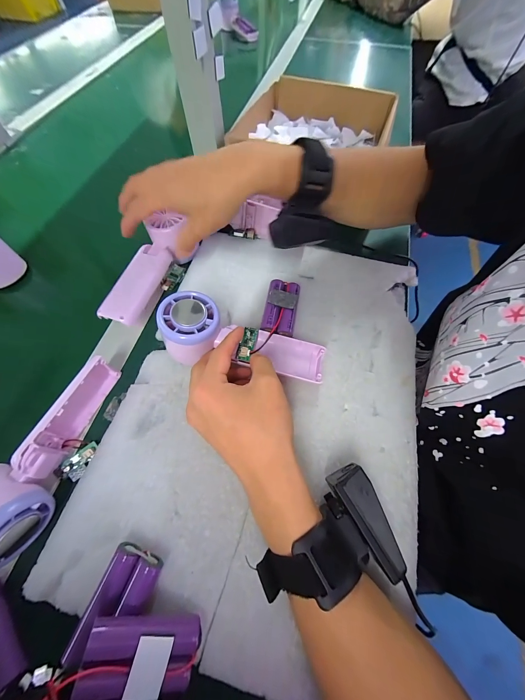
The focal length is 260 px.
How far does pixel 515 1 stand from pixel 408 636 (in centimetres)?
143.3

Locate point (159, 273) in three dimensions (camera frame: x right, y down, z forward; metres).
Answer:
(-0.119, -0.088, 0.298)

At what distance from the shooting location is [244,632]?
7.15 inches

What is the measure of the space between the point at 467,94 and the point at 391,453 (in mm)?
1302

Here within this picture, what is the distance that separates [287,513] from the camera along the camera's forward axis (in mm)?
168

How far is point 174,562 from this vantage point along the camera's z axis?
0.653 ft

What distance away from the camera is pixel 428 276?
0.406 meters

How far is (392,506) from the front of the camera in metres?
0.214

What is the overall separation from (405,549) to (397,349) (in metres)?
0.179

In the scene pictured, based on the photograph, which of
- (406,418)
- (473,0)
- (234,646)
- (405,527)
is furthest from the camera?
(473,0)

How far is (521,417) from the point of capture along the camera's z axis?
0.188m

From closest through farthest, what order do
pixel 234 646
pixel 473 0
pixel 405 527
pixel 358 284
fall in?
pixel 234 646
pixel 405 527
pixel 358 284
pixel 473 0

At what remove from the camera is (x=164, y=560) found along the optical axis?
0.198 metres

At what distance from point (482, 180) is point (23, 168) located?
2.381 ft

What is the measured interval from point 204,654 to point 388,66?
114.2 cm

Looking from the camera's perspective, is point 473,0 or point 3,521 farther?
point 473,0

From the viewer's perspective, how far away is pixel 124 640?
0.159m

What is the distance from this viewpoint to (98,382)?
0.883 feet

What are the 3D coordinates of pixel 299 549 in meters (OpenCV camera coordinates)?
(0.022, 0.121, 0.156)

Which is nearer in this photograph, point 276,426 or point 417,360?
point 276,426

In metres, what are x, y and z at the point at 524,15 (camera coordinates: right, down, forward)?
(0.760, -0.969, 0.751)

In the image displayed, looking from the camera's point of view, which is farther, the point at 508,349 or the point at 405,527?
the point at 405,527

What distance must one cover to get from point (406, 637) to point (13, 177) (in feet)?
2.659
